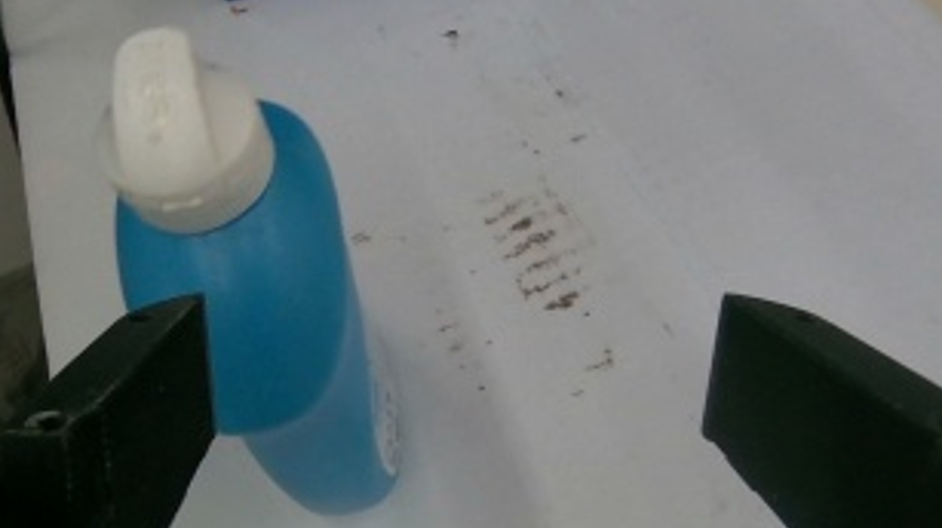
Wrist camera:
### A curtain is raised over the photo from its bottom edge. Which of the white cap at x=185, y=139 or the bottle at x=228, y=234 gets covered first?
The bottle.

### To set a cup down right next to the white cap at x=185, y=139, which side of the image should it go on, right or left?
Left.

